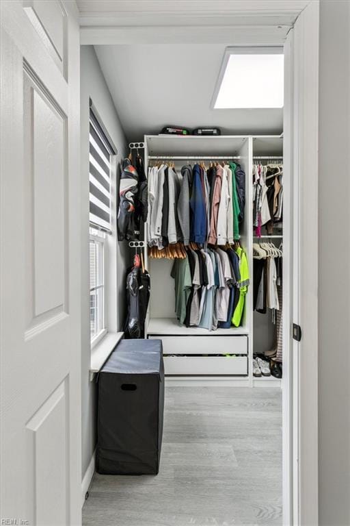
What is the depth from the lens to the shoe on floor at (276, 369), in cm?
298.8
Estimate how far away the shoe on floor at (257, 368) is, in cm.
295.7
